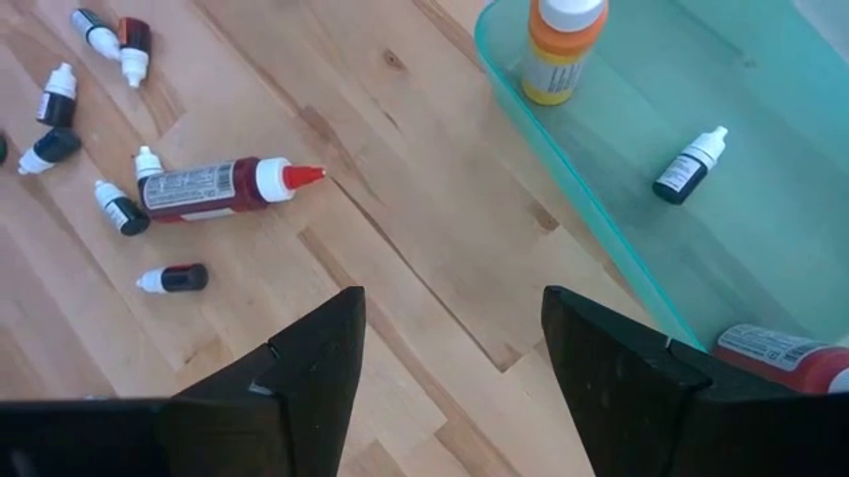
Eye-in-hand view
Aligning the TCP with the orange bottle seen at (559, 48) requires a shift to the right.
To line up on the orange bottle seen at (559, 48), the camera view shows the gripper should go up.
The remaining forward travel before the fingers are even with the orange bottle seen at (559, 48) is 12.2 cm.
